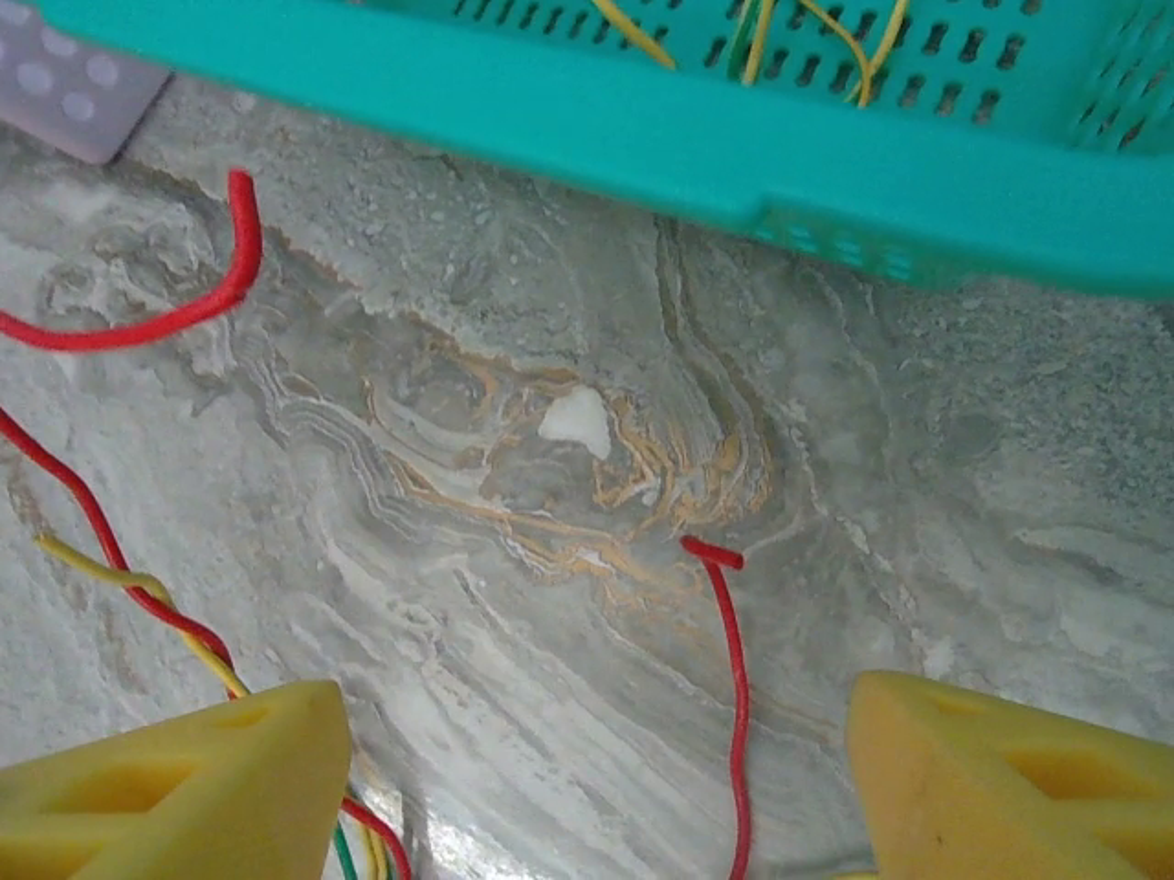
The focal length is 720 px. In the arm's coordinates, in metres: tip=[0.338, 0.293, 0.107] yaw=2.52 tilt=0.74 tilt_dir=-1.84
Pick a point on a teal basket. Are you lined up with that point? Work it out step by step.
Teal basket: pixel (1009, 151)
Where the gripper would land if lowered vertically: (707, 667)
Gap right in the picture: about 0.051 m
Gap up in the picture: about 0.055 m
Picture right, in the arm's axes = (cos(yaw), sin(yaw)) = (cos(2.52), sin(2.52)) = (-0.813, 0.582)
Picture up, in the arm's axes = (-sin(yaw), cos(yaw)) = (-0.582, -0.813)
Move = gap right * picture right + gap up * picture up = 0.051 * (-0.813, 0.582) + 0.055 * (-0.582, -0.813) = (-0.073, -0.015) m
Goal = tip + move = (0.338, 0.293) + (-0.073, -0.015) = (0.265, 0.278) m
Distance to move = sqrt((-0.073)^2 + (-0.015)^2) = 0.075 m
Lined up (within 0.02 m)? 0.075 >= 0.02, so no
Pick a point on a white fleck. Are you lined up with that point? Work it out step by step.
White fleck: pixel (576, 417)
Where the gripper would land if lowered vertically: (707, 667)
Gap right in the picture: about -0.031 m
Gap up in the picture: about 0.065 m
Picture right, in the arm's axes = (cos(yaw), sin(yaw)) = (cos(2.52), sin(2.52)) = (-0.813, 0.582)
Picture up, in the arm's axes = (-sin(yaw), cos(yaw)) = (-0.582, -0.813)
Move = gap right * picture right + gap up * picture up = -0.031 * (-0.813, 0.582) + 0.065 * (-0.582, -0.813) = (-0.013, -0.071) m
Goal = tip + move = (0.338, 0.293) + (-0.013, -0.071) = (0.325, 0.222) m
Distance to move = sqrt((-0.013)^2 + (-0.071)^2) = 0.072 m
Lined up (within 0.02 m)? 0.072 >= 0.02, so no
